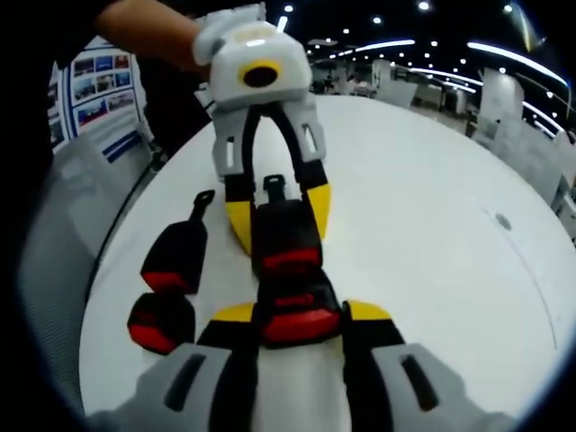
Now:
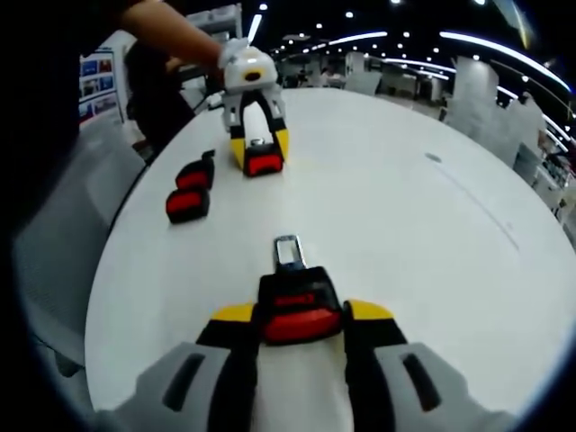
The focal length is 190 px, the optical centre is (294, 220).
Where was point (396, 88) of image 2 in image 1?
[422, 99]
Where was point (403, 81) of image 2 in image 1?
[429, 92]
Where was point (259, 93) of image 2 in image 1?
[279, 108]
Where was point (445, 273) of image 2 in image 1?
out of view
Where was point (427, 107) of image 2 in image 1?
[452, 119]
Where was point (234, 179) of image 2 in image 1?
[234, 271]
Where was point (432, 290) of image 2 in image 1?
out of view
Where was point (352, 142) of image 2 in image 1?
[414, 193]
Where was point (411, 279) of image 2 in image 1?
out of view
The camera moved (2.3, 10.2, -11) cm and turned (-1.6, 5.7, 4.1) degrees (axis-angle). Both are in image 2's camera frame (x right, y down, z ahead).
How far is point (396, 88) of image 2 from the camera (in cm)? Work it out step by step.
Same point in image 1: (422, 99)
Lens distortion: too large to triangulate
Estimated depth ~ 423.5 cm
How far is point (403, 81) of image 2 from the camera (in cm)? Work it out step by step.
Same point in image 1: (429, 92)
Lens distortion: too large to triangulate
Estimated depth ~ 396.8 cm
